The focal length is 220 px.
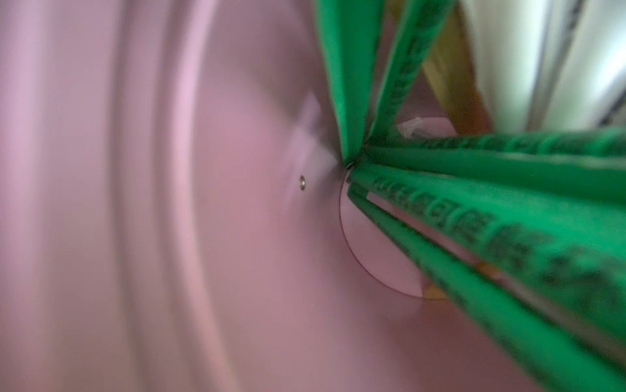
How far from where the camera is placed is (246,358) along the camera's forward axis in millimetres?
73

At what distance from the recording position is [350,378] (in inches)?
3.20

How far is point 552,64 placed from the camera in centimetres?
6.2

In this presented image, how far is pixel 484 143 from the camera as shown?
0.200 ft

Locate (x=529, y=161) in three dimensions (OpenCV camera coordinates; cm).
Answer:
(5.0, -0.9, 4.9)

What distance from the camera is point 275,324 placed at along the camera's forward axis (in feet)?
0.293

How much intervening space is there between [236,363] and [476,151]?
0.302 ft

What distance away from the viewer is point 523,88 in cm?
6.7

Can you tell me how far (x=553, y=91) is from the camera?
0.210ft

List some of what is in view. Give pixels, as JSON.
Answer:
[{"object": "pink straw cup", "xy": [203, 204]}]

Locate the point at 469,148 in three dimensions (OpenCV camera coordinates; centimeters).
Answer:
(4.8, -1.5, 6.4)

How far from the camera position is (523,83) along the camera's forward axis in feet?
0.217
